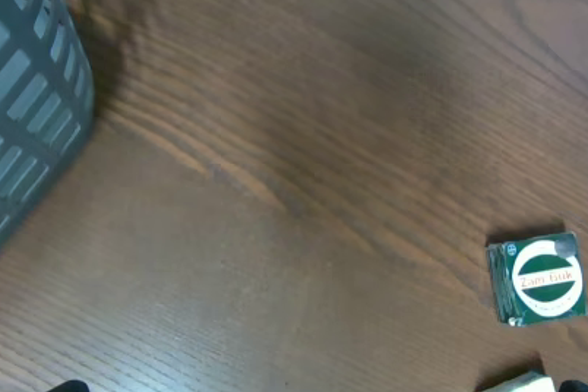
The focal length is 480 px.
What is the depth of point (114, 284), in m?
0.322
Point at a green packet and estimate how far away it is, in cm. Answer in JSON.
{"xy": [537, 275], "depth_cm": 34.4}
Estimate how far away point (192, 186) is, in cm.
33.8
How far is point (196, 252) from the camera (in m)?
0.333
